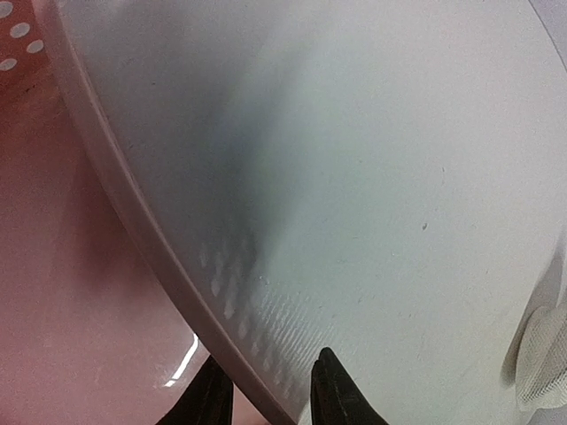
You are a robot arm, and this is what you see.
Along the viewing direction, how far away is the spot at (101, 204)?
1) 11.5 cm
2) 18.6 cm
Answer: 1)
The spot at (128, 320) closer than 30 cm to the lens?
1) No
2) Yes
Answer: 2)
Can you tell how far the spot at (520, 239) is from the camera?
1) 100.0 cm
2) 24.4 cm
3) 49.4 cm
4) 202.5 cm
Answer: 2)
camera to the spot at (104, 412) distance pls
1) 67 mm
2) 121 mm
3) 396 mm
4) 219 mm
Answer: 2)
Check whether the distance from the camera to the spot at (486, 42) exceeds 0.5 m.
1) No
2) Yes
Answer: 1)
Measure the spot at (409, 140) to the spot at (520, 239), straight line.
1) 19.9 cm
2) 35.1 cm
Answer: 1)
